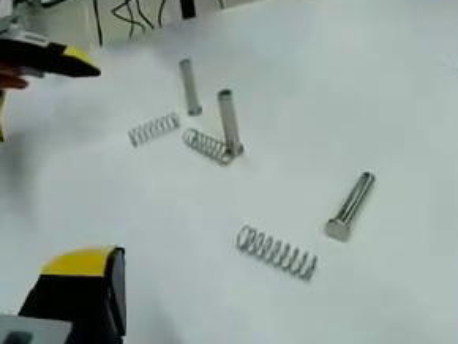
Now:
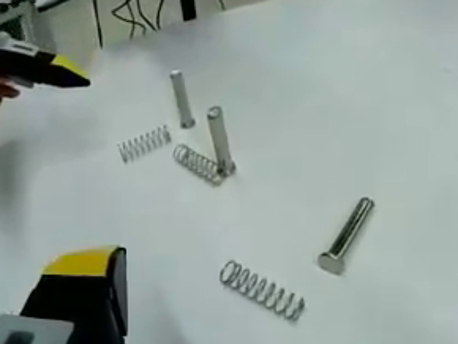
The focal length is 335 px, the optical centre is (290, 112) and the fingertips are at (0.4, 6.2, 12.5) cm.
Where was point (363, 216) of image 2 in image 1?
[364, 189]
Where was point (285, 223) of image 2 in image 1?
[292, 195]
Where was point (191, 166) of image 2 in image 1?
[201, 148]
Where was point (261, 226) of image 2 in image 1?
[270, 199]
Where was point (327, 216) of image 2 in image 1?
[330, 192]
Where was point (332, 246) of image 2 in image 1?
[337, 215]
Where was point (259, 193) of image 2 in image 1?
[267, 170]
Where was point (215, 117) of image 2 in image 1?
[225, 99]
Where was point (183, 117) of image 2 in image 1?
[191, 105]
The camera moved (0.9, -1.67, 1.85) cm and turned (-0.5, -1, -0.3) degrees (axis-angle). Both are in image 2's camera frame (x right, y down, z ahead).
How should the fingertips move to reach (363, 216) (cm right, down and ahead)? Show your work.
In image 1: (364, 189)
Lens distortion: too large to triangulate
Estimated depth: about 21.8 cm
Right of the camera: about 5.0 cm
Down from the camera: about 7.2 cm
Offset = (right, down, depth) - fingertips = (5.0, 7.2, 21.8) - (0.4, 6.2, 12.5) = (4.6, 1.0, 9.3) cm
If I closed now, would that point be between the fingertips? no
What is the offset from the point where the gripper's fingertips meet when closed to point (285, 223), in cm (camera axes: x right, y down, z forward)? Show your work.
In image 1: (292, 195)
Lens distortion: too large to triangulate
Estimated depth: about 22.3 cm
Right of the camera: about -0.4 cm
Down from the camera: about 7.7 cm
Offset = (right, down, depth) - fingertips = (-0.4, 7.7, 22.3) - (0.4, 6.2, 12.5) = (-0.8, 1.5, 9.8) cm
If I closed now, would that point be between the fingertips? no
